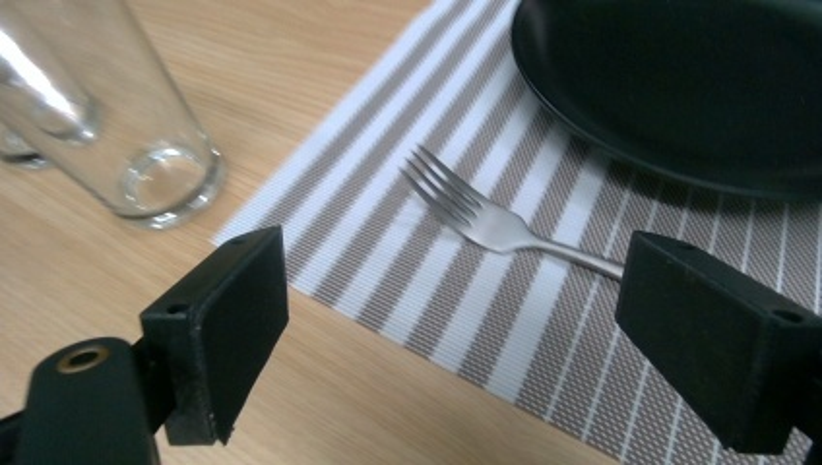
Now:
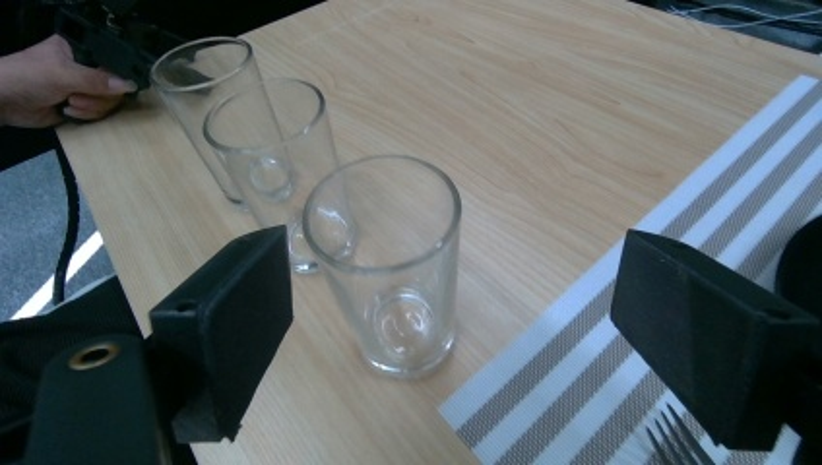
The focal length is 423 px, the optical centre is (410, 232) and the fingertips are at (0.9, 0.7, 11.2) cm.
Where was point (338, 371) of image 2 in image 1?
[93, 244]
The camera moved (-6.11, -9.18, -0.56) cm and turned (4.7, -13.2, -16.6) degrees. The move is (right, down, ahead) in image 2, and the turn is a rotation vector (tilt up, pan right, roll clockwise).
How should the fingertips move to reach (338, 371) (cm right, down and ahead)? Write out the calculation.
Same point in image 1: (93, 244)
Lens distortion: small
With the camera's turn undone = (93, 244) rotated by (-4.7, 13.2, 16.6) degrees = (228, 208)
Parallax in y = 208 - 371 = -163 px
Pixels from centre = 208 - 232 = -24 px
Depth = (focal length · move down - pixels from centre · move ahead) / parallax = (423 · (-9.18) - (-24) · (-0.56)) / (-163) = (-3883.14 - 13.44) / (-163) = -3896.58 / (-163) = 23.9 cm
Right of the camera = (x - centre x) · depth / focal length = (338 - 410) · 23.9 / 423 = -4.1 cm
Down from the camera = (y - centre y) · depth / focal length = (371 - 232) · 23.9 / 423 = 7.9 cm
Offset = (right, down, depth) - fingertips = (-4.1, 7.9, 23.9) - (0.9, 0.7, 11.2) = (-5.0, 7.2, 12.7) cm
Between the fingers? no
